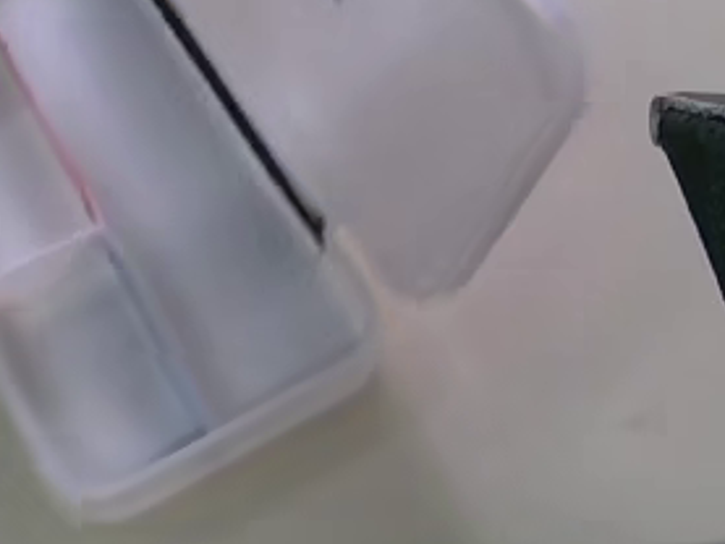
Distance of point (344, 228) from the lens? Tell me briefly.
Somewhere near 25.4 cm.
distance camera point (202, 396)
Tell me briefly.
Maybe 24.6 cm.
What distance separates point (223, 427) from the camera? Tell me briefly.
Somewhere near 24.1 cm.
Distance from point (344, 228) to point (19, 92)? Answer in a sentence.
It's about 10.0 cm.
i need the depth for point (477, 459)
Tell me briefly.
About 25.1 cm.
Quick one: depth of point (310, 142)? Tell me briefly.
About 25.3 cm from the camera.
